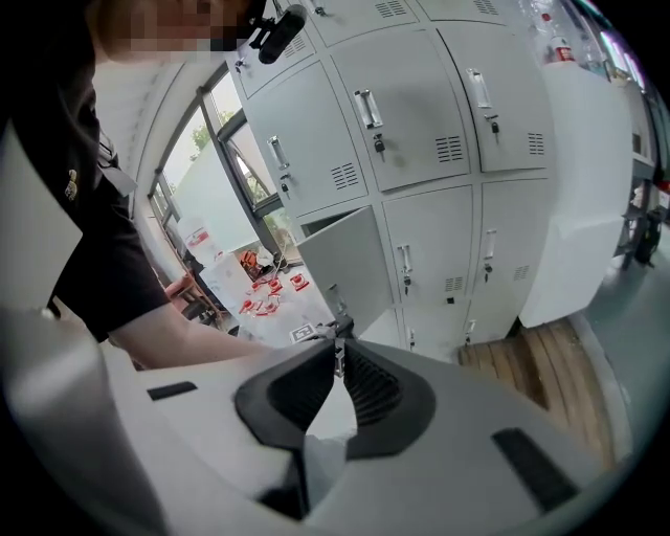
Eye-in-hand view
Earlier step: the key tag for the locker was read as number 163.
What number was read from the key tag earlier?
The key tag was read as number 163.

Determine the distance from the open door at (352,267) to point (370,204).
about 19.3 centimetres

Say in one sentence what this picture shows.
A wide-angle view from a gripper shows a bank of light grey lockers, with a person in dark clothing on the left.

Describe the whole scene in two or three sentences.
Light grey metal lockers with silver handles and keys in their locks fill the middle of the view, and one lower locker door stands open. A person in a dark short-sleeved top is on the left, with windows and some red and white items behind. The gripper's black jaws are in the foreground, and there is a patch of wood-look flooring on the right.

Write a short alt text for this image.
Gripper camera view of grey lockers with one door ajar and a person at the left.

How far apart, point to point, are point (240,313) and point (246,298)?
about 17.4 centimetres

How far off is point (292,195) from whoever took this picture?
about 49.3 centimetres

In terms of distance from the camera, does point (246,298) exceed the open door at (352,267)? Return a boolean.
true

